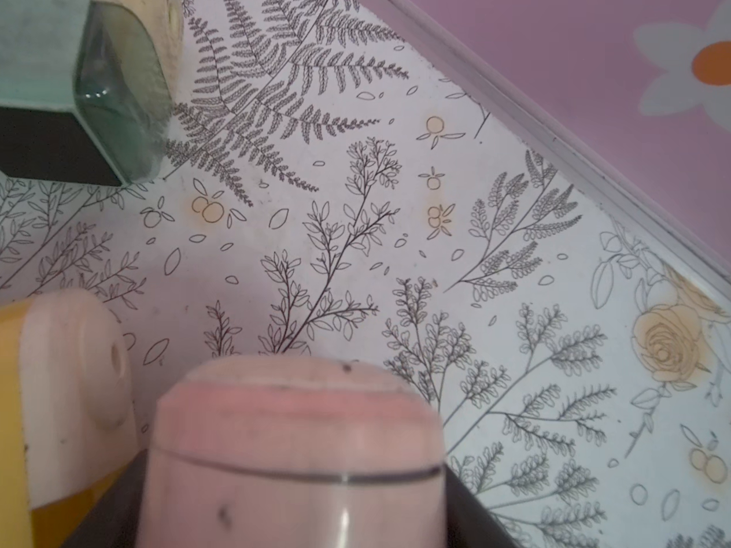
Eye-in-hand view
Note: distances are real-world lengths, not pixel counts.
(1) Checking: how far is the point at (110, 304) from the point at (586, 247)? Tell me briefly.
Solution: Just about 196mm.
(2) Depth estimate for the point at (661, 91), please. Tell me briefly.
Solution: 208mm, roughly.
(3) The point at (110, 304) is how far from the camera? Tell me briefly.
Solution: Approximately 130mm.
(4) For this image, determine the depth of the point at (54, 186). Tell me briefly.
Solution: The camera is 134mm from the point at (54, 186).
(5) Which one is more distant from the lens: the point at (716, 391) or the point at (194, 260)? Tell me briefly.
Solution: That would be the point at (716, 391).
(6) Find the distance between the point at (157, 302) and the camera. Tell me briefly.
Solution: Close to 135mm.
